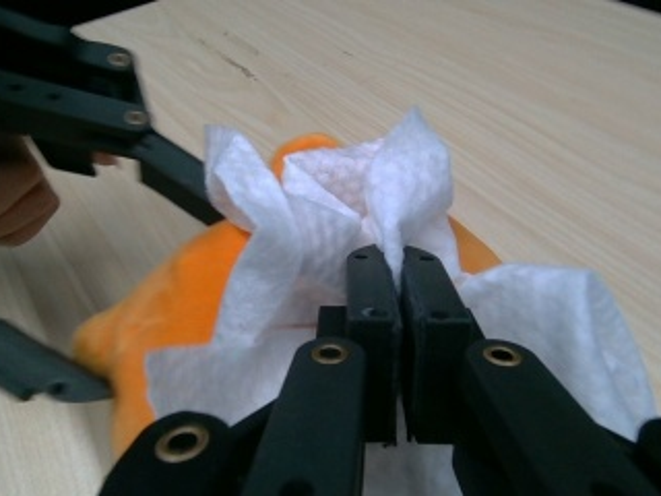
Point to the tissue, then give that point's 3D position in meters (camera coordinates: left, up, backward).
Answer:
[321,218], at (0.002, 0.007, -0.112)

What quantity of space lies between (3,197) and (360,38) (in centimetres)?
32.1

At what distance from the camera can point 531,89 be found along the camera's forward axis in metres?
0.33

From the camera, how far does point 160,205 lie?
0.895 feet

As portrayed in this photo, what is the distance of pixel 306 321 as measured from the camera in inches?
4.48

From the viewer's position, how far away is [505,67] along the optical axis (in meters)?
0.35

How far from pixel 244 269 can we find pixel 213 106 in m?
0.27

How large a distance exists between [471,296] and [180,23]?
0.44 m

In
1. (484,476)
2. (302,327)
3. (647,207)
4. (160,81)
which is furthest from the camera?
(160,81)

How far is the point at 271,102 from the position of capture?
338 mm

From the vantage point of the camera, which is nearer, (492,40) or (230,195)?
(230,195)

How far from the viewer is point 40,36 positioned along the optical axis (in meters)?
0.15

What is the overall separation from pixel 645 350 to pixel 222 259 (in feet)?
0.62

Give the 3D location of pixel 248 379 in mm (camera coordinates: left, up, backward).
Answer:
(17, -28, -97)

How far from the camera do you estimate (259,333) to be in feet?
0.34

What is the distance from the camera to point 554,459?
0.05m

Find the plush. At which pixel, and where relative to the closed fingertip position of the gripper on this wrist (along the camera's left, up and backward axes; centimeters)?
(164, 300), offset (5.7, -0.8, -1.1)

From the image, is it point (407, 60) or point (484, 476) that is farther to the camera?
point (407, 60)

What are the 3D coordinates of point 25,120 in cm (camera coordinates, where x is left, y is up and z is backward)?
(9.4, 3.9, -14.0)
